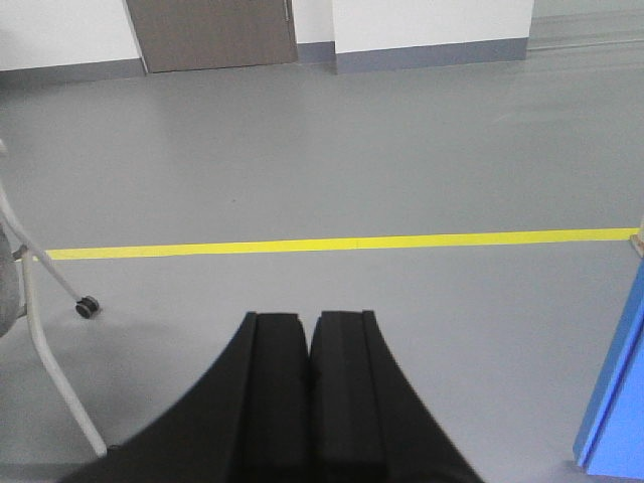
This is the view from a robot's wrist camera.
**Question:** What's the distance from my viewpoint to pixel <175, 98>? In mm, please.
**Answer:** About 2694 mm.

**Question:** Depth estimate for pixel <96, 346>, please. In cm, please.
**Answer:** About 131.1 cm.

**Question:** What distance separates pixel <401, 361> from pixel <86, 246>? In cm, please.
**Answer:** About 113.0 cm.

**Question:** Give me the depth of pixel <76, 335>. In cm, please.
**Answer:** About 135.4 cm.

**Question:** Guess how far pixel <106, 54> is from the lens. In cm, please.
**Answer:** About 300.3 cm.

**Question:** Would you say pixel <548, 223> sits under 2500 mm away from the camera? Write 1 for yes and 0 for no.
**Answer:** 1

